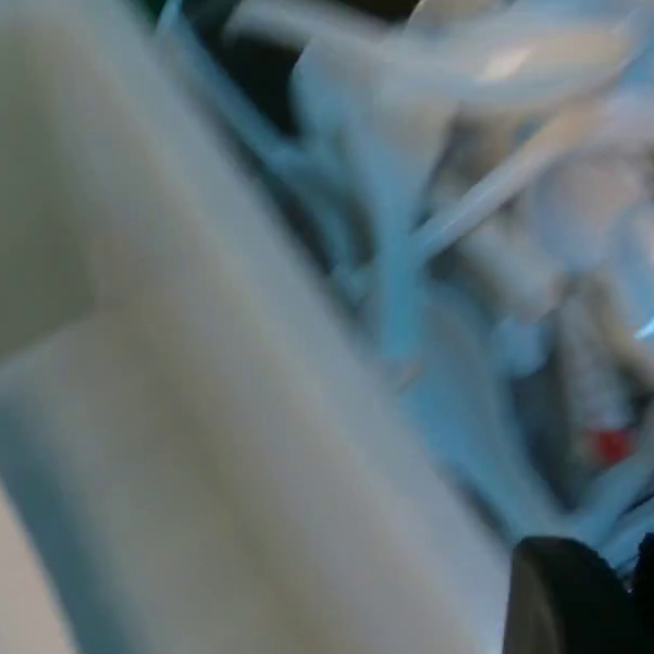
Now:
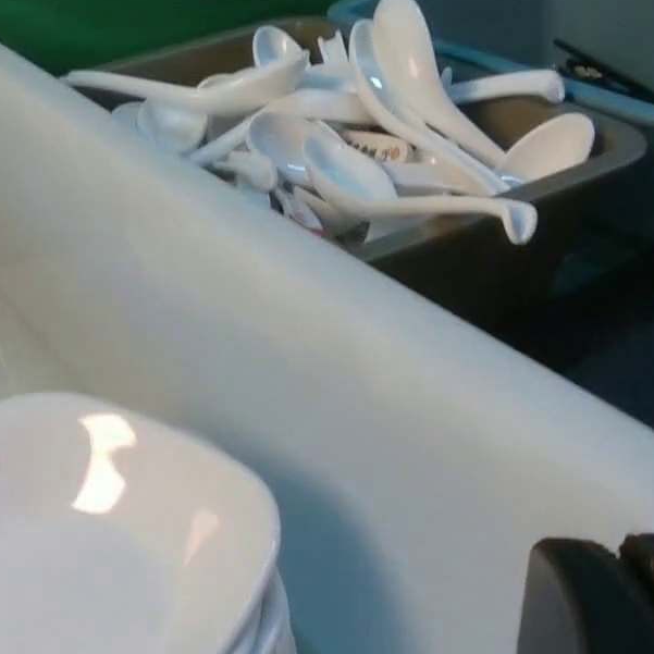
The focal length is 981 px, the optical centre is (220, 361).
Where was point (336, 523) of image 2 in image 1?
out of view
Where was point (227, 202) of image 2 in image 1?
out of view
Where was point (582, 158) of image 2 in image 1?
out of view
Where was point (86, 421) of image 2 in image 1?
out of view
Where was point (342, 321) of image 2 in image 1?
out of view
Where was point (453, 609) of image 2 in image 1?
out of view
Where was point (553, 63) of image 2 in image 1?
out of view
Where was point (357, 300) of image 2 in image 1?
out of view
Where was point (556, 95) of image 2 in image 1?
out of view
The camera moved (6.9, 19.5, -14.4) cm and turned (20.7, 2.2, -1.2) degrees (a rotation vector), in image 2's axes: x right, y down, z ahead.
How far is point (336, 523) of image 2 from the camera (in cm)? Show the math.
Same point in image 1: out of view, so can't triangulate
Depth ~ 29.3 cm
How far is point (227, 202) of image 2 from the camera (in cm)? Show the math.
Same point in image 1: out of view, so can't triangulate
Depth ~ 31.5 cm
